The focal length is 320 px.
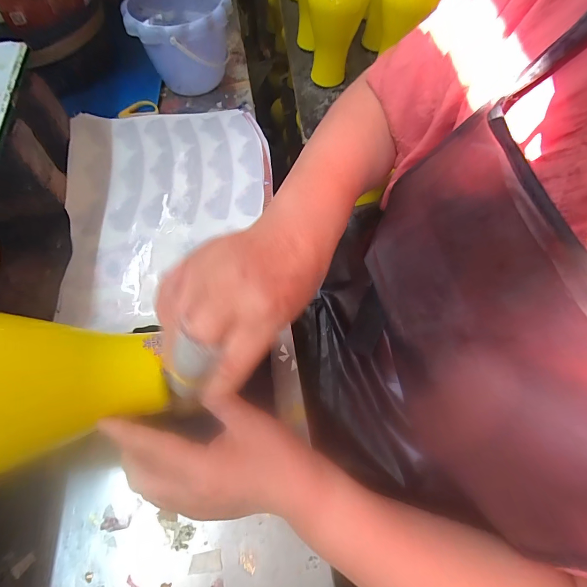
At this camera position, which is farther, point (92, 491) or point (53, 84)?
point (53, 84)

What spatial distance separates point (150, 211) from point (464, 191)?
0.383 metres

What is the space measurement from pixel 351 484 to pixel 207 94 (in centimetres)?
61.2

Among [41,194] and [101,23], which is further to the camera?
[101,23]

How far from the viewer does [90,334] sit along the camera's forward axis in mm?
226

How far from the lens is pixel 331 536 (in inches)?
8.66

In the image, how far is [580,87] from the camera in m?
0.159

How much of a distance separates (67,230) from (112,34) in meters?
0.364

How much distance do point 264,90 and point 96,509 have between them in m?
1.239

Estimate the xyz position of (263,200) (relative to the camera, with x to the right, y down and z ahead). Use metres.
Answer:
(-0.045, -0.131, 0.446)

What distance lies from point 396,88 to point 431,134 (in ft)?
0.185

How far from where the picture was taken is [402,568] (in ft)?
0.694

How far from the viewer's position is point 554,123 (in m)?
0.170

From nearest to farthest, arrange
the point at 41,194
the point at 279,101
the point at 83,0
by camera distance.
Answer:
the point at 41,194, the point at 83,0, the point at 279,101

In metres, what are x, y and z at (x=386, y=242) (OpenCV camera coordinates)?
(0.076, -0.043, 0.270)

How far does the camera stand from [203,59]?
0.481m

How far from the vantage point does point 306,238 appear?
224 millimetres

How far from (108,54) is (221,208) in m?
0.379

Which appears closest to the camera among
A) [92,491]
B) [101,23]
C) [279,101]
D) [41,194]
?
[92,491]

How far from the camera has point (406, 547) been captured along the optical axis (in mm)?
212

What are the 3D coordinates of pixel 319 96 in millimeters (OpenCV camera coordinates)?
(52, -414, 670)

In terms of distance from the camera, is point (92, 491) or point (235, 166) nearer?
point (92, 491)

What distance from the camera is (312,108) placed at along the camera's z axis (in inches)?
25.78
